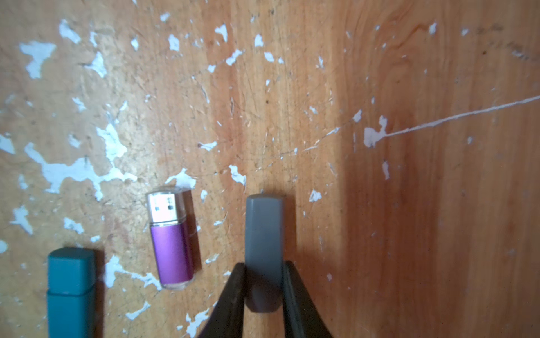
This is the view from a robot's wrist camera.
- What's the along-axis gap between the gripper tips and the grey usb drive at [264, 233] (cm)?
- 0.6cm
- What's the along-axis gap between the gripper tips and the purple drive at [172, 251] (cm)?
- 0.7cm
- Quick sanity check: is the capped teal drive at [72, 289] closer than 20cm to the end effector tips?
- yes
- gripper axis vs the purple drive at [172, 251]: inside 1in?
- no
